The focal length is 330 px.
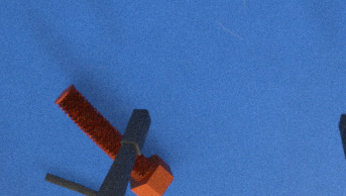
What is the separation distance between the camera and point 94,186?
25.5 cm

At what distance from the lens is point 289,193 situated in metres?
0.212

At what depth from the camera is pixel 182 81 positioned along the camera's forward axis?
0.176 m

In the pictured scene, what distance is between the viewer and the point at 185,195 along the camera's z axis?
0.236 meters

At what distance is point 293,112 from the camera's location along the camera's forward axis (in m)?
0.171

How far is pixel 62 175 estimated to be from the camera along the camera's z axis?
0.258m
